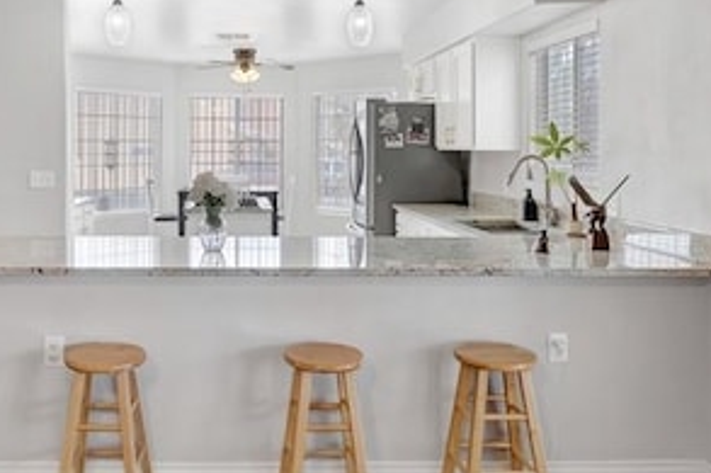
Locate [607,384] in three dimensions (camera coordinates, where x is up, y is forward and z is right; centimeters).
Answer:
(-55, 308, 95)

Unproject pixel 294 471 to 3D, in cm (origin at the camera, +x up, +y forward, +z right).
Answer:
(-78, 253, -22)

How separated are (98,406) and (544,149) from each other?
2.40 metres

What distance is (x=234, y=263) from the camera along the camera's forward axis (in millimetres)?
2707

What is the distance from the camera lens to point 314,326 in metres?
2.85

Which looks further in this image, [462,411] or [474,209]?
[474,209]

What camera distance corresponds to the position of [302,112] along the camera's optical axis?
809 cm

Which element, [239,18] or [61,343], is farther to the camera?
[239,18]

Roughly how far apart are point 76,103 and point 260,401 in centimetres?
512

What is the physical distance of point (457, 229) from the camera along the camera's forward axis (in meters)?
4.40

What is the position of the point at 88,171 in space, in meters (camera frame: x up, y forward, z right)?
(0.68, 7.14, -2.81)

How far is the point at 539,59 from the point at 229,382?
2.81 m

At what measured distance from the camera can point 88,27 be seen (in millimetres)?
5180

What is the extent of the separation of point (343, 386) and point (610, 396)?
113 centimetres

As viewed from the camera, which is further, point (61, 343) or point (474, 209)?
point (474, 209)

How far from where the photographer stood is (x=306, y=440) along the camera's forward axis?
2.81 metres

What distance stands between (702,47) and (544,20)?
4.11 feet

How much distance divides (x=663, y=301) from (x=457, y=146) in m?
2.17

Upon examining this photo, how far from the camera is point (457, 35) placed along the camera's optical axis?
4.75 m

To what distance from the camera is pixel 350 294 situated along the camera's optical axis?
2.86 meters

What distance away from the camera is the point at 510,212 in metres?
4.81
